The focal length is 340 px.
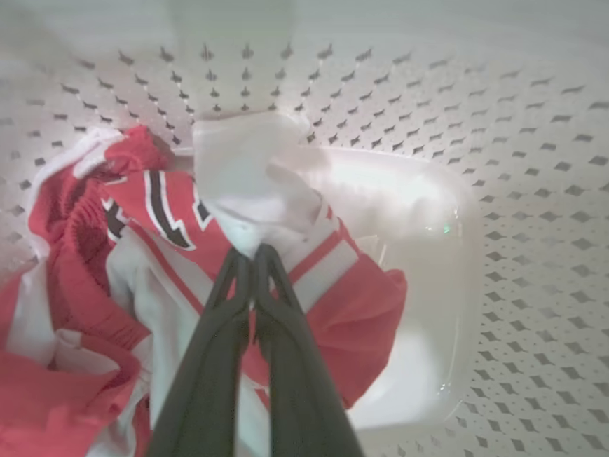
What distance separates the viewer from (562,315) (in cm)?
16.9

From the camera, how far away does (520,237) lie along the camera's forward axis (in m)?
0.183

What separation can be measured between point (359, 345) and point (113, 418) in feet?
0.341

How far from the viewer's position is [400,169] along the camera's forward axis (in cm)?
20.0

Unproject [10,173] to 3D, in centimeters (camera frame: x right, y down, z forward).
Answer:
(-12.8, -2.4, 13.4)

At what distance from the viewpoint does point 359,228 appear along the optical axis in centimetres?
21.4

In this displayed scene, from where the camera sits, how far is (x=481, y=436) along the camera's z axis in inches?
8.23

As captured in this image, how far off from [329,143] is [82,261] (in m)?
0.138

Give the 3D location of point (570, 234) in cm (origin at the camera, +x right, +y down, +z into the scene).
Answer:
(11.2, 0.2, 15.7)

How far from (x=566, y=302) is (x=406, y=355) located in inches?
4.03

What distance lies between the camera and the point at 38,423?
0.399ft

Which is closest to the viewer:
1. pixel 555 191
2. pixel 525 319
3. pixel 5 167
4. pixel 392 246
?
pixel 5 167

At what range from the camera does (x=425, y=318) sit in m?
0.235

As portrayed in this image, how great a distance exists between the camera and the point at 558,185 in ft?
0.497

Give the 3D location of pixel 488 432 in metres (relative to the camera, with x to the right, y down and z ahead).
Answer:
(0.102, 0.114, 0.206)

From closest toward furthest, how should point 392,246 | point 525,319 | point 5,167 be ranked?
1. point 5,167
2. point 525,319
3. point 392,246

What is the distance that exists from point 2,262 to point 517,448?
27.2 cm

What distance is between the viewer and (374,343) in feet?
0.412

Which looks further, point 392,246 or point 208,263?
point 392,246

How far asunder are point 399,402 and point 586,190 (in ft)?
0.561

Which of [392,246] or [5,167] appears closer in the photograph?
[5,167]
